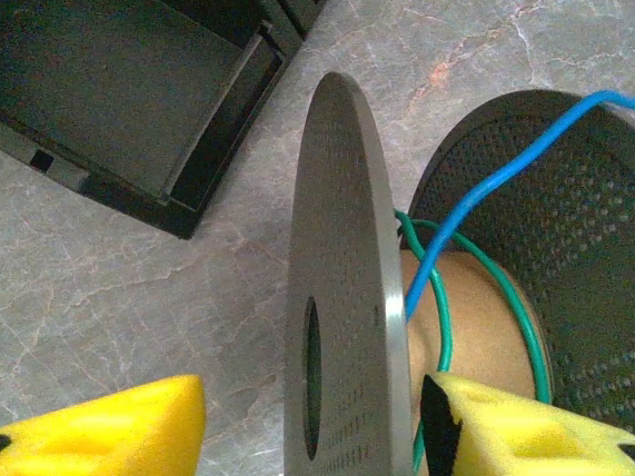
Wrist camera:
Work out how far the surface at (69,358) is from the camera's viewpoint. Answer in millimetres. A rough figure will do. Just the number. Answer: 235
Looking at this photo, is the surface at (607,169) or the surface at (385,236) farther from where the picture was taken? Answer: surface at (607,169)
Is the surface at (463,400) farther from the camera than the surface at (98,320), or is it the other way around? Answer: surface at (98,320)
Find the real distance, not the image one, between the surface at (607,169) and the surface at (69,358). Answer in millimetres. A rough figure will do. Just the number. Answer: 257
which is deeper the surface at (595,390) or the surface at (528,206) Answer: surface at (528,206)
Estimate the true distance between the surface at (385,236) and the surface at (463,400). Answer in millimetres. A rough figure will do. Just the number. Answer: 33
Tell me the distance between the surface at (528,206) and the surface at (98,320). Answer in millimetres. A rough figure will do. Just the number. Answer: 220
